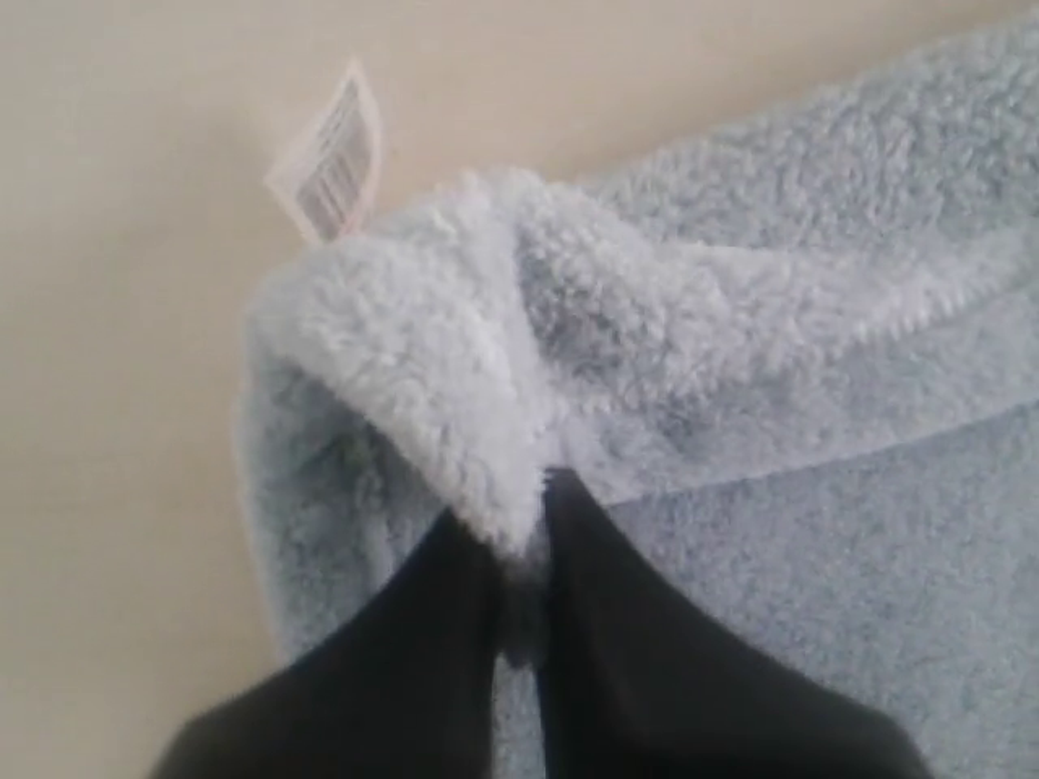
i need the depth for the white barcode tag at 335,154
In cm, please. Approx. 15 cm.
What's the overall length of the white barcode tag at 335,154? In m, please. Approx. 0.03 m.
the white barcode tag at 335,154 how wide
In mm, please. Approx. 17 mm.
